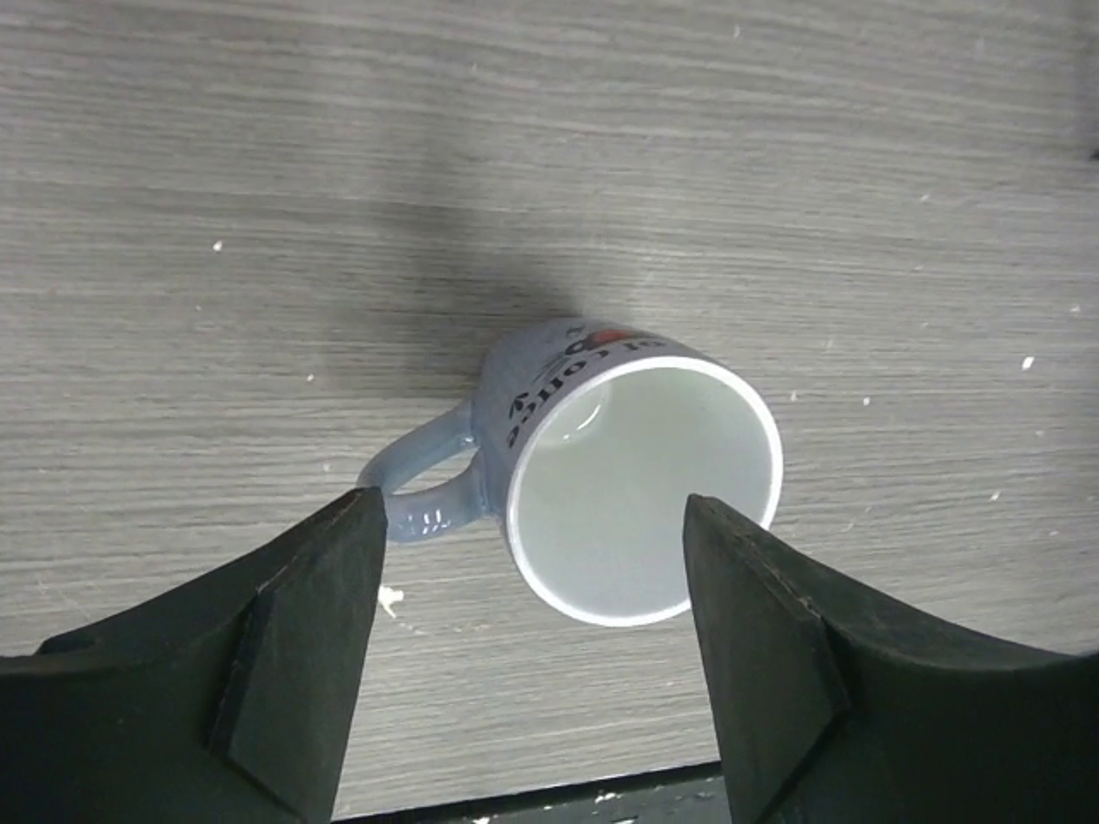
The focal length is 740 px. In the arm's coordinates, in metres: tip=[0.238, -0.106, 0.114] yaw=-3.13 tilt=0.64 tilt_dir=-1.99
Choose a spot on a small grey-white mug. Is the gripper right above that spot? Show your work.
Small grey-white mug: at (612, 424)
Where the gripper would land: (504, 472)
Offset right in the image ~ 0.051 m
Offset up in the image ~ -0.012 m (measured parallel to the ground, though from here the point appears above the landing spot)
Image right, in the arm's axes = (cos(yaw), sin(yaw)) = (cos(-3.13), sin(-3.13)) = (-1.000, -0.012)
Image up, in the arm's axes = (-sin(yaw), cos(yaw)) = (0.012, -1.000)
Move = offset right * image right + offset up * image up = 0.051 * (-1.000, -0.012) + (-0.012) * (0.012, -1.000) = (-0.051, 0.011) m
New position = tip + move = (0.238, -0.106) + (-0.051, 0.011) = (0.187, -0.095) m
Length of the move = sqrt((-0.051)**2 + 0.011**2) = 0.052 m
Lined up (within 0.02 m)? 0.052 >= 0.02, so no
